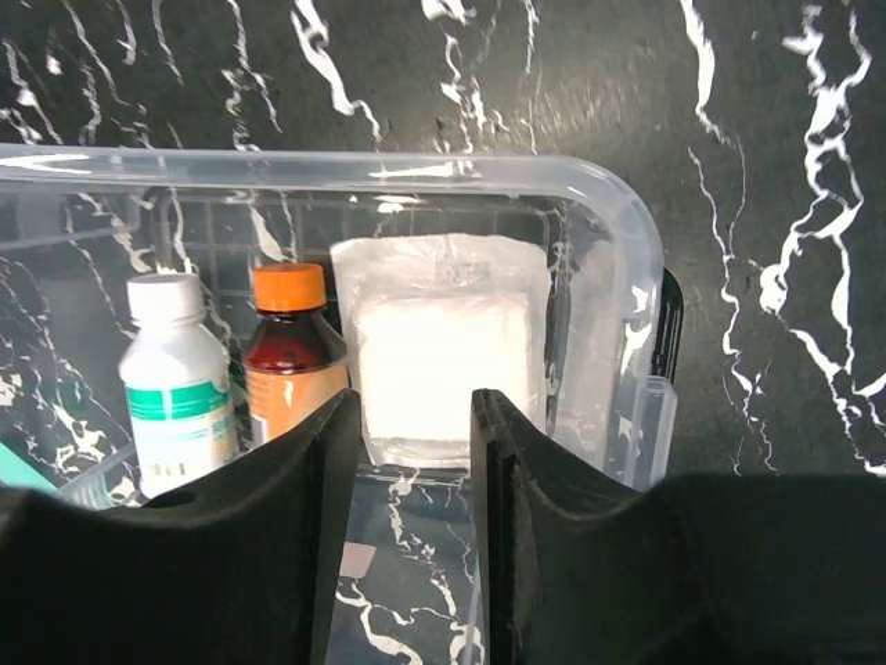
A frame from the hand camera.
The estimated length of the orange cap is 0.027 m.
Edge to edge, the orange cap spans 0.019 m.
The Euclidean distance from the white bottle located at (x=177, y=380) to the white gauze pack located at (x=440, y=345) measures 0.113 m.
